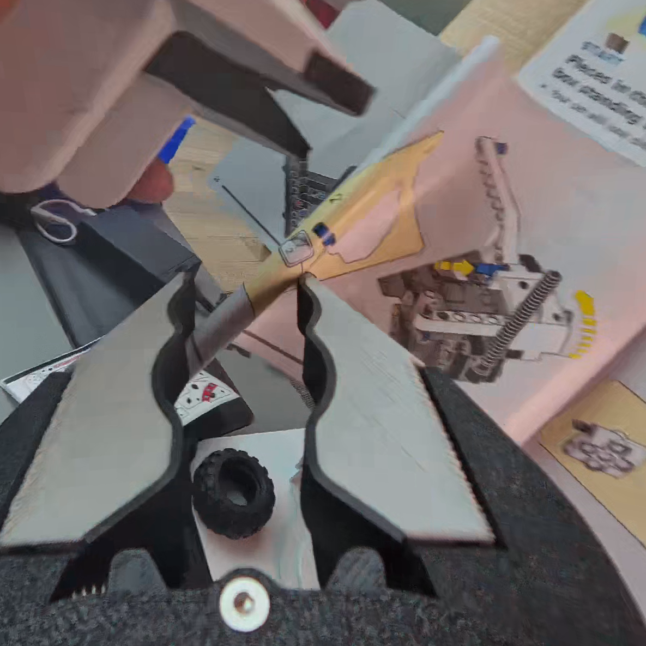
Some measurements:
Range to the spot at pixel <136, 440>, in inches? Just the number. 3
What's the distance from my viewpoint to the spot at pixel <583, 365>, in inches? Just the number. 7
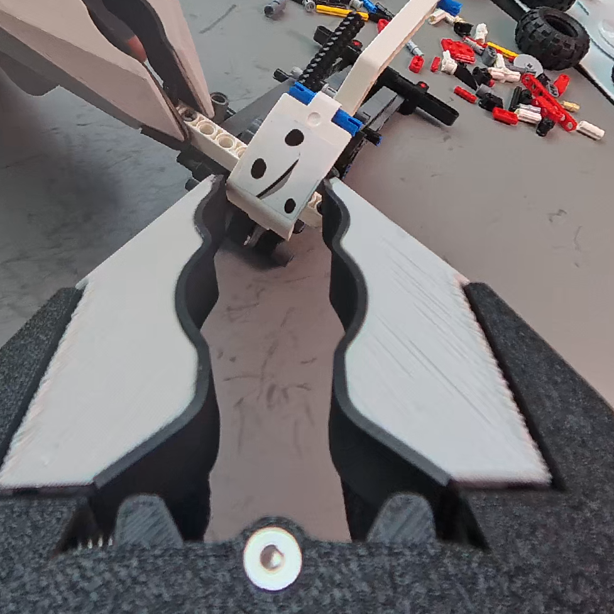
Range to the spot at pixel <604, 485>, in inches? Just the number. 3
What's the distance from my viewpoint to the spot at pixel <447, 217>, in inches? Just the number. 11
